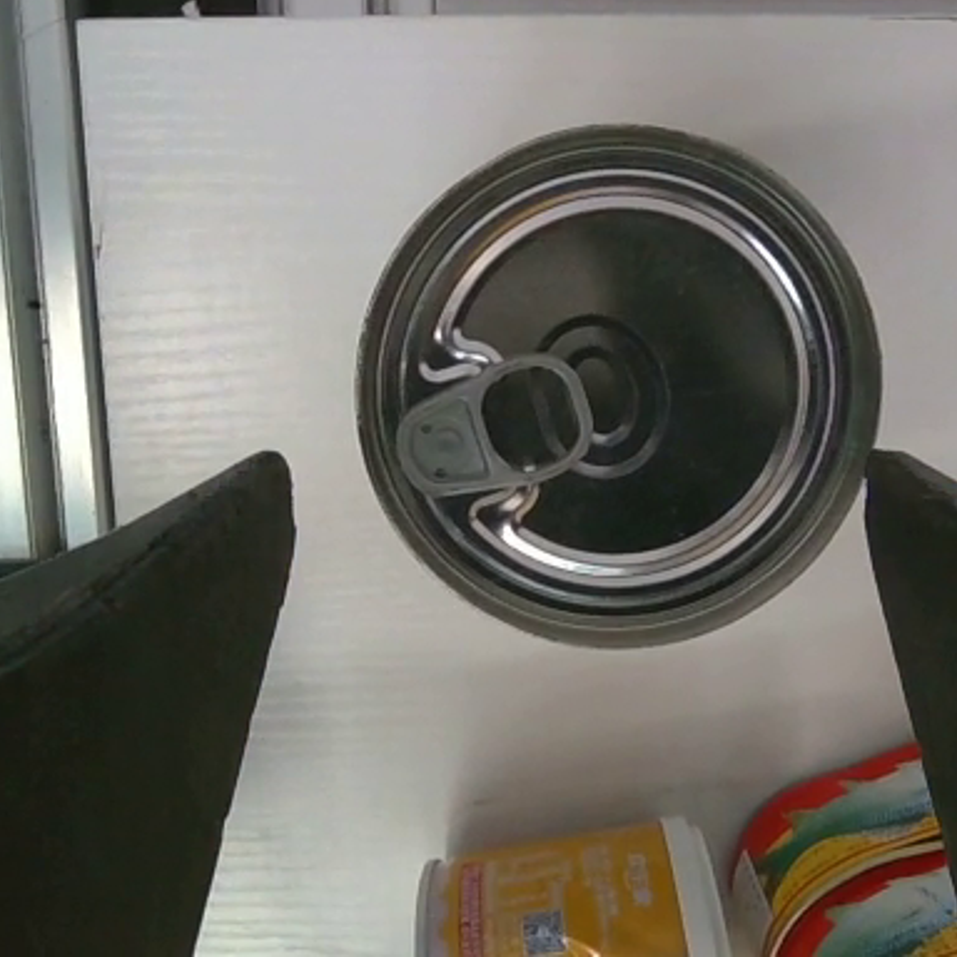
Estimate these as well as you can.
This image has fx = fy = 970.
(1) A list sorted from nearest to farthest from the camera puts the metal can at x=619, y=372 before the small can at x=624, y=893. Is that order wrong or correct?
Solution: correct
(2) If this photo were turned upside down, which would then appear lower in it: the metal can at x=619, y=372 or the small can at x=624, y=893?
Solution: the metal can
